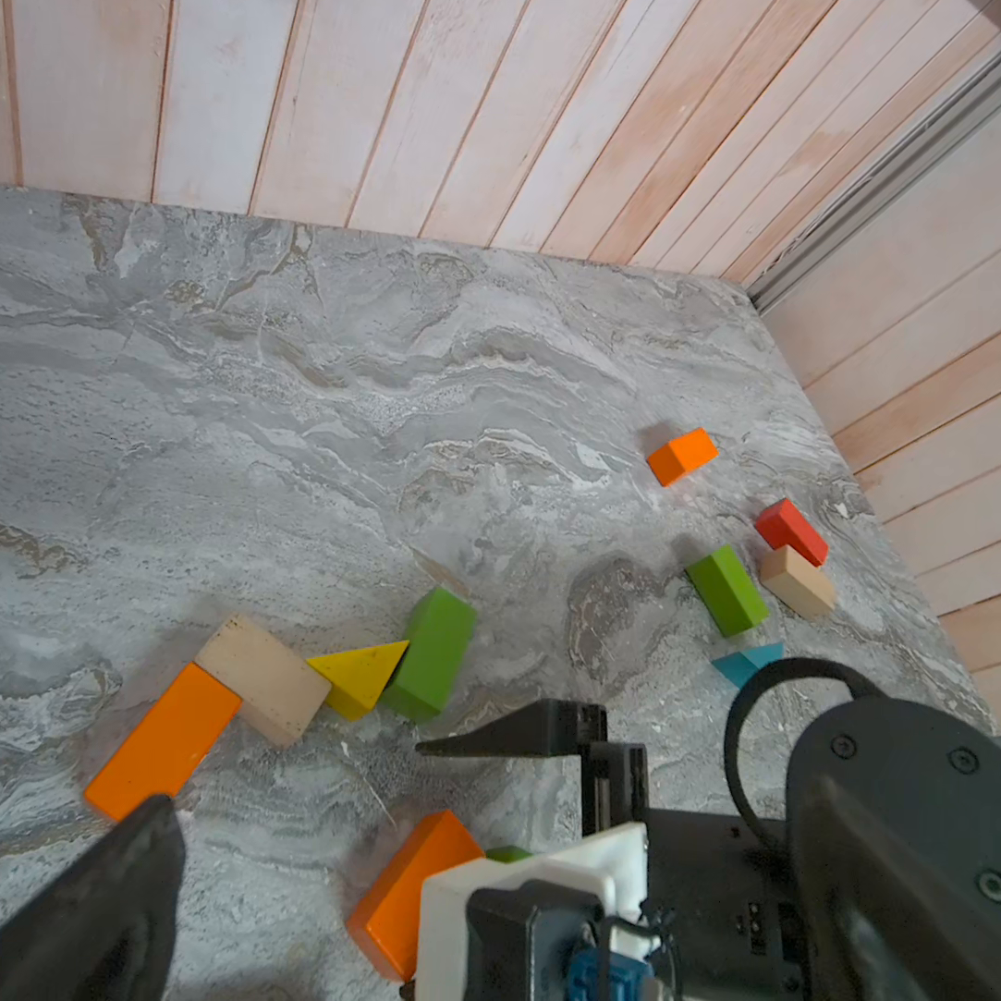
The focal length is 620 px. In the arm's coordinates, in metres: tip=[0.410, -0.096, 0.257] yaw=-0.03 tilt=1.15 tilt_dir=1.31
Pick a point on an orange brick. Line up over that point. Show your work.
Orange brick: pixel (156, 760)
Where the gripper would land: (231, 893)
Error right in the image ≈ -0.043 m
Error up in the image ≈ 0.041 m
Image right, in the arm's axes = (cos(yaw), sin(yaw)) = (cos(-0.03), sin(-0.03)) = (1.000, -0.030)
Image up, in the arm's axes = (-sin(yaw), cos(yaw)) = (0.030, 1.000)
Move = error right × image right + error up × image up = -0.043 × (1.000, -0.030) + 0.041 × (0.030, 1.000) = (-0.042, 0.042) m
New position = tip + move = (0.410, -0.096) + (-0.042, 0.042) = (0.368, -0.054) m
Length of the move = √((-0.042)² + 0.042²) = 0.059 m
Lined up to begin with (within 0.02 m)? 0.059 ≥ 0.02, so no
